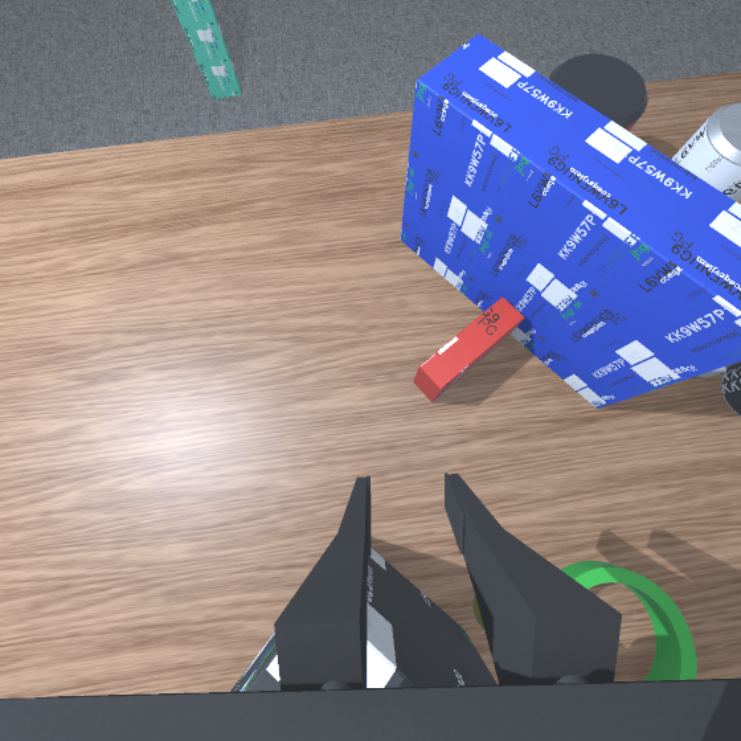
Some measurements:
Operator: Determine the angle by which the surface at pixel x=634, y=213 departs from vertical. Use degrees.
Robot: 90
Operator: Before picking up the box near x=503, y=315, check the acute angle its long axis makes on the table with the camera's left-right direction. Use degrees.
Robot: 40
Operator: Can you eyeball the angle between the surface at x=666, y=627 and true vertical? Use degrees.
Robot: 1
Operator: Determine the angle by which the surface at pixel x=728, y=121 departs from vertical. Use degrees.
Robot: 89
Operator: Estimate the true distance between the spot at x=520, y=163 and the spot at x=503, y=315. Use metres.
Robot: 0.113
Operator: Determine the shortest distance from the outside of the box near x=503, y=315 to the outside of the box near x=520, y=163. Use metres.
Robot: 0.005
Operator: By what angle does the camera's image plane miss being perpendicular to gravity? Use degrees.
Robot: 17
